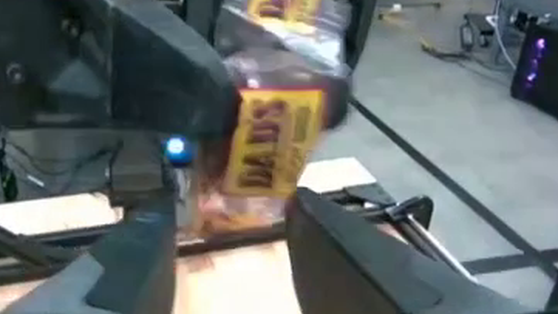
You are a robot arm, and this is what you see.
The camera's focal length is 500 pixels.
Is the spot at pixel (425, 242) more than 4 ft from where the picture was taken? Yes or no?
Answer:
no
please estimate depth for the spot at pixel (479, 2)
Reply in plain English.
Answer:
I'd estimate 18.2 ft.
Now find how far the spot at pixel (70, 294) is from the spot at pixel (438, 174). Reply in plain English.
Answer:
They're about 9.4 ft apart.
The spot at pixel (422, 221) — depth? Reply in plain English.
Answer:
Close to 2.7 ft.
